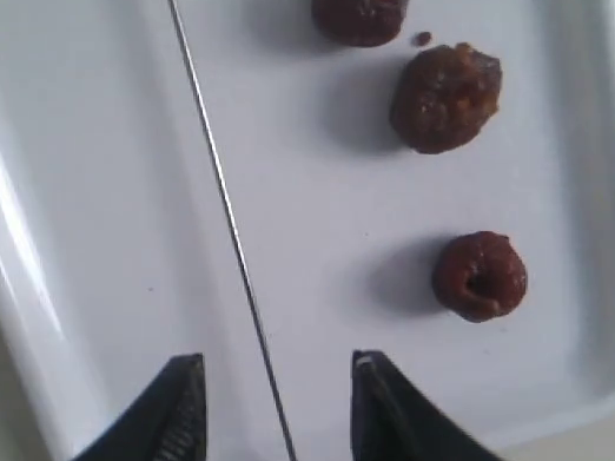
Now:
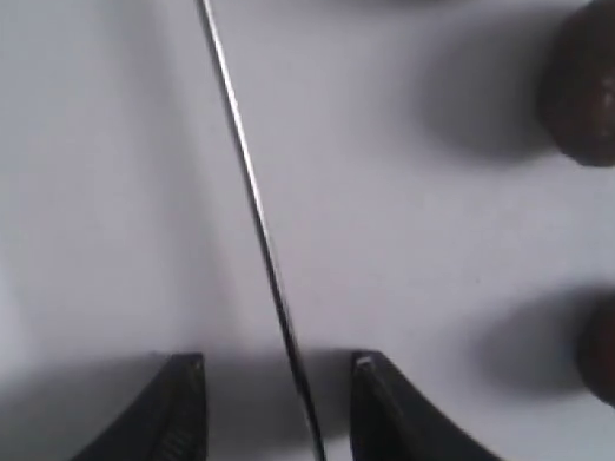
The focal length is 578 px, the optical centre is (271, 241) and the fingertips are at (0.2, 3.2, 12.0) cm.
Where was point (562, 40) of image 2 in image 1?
[404, 76]
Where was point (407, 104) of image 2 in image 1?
[313, 120]
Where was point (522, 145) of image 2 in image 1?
[385, 144]
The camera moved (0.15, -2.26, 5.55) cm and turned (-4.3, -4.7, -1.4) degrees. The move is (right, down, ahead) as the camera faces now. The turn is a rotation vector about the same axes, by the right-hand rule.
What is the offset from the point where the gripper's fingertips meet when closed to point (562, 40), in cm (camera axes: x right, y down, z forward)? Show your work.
Same point in image 1: (404, 76)
Lens distortion: small
Corrected for the turn = (404, 76) rotated by (4.3, 4.7, 1.4) degrees = (464, 28)
Disparity in x = 464 - 562 = -98 px
Pixels from centre = 464 - 271 = 193 px
Depth = (focal length × move right - pixels from centre × move ahead) / disparity = (578 × 0.15 - 193 × 5.55) / (-98) = (86.7 - 1071.15) / (-98) = -984.45 / (-98) = 10.0 cm
Right of the camera = (x - centre x) × depth / focal length = (562 - 271) × 10.0 / 578 = 5.0 cm
Down from the camera = (y - centre y) × depth / focal length = (40 - 241) × 10.0 / 578 = -3.5 cm
From the fingertips = (right, down, depth) - fingertips = (5.0, -3.5, 10.0) - (0.2, 3.2, 12.0) = (4.8, -6.7, -2.0) cm
Between the fingers? no
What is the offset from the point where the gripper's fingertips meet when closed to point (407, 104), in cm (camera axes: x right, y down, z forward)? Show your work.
Same point in image 1: (313, 120)
Lens distortion: small
Corrected for the turn = (313, 120) rotated by (4.3, 4.7, 1.4) degrees = (366, 74)
Disparity in x = 366 - 407 = -41 px
Pixels from centre = 366 - 271 = 95 px
Depth = (focal length × move right - pixels from centre × move ahead) / disparity = (578 × 0.15 - 95 × 5.55) / (-41) = (86.7 - 527.25) / (-41) = -440.55 / (-41) = 10.7 cm
Right of the camera = (x - centre x) × depth / focal length = (407 - 271) × 10.7 / 578 = 2.5 cm
Down from the camera = (y - centre y) × depth / focal length = (104 - 241) × 10.7 / 578 = -2.5 cm
From the fingertips = (right, down, depth) - fingertips = (2.5, -2.5, 10.7) - (0.2, 3.2, 12.0) = (2.3, -5.7, -1.3) cm
Between the fingers? no
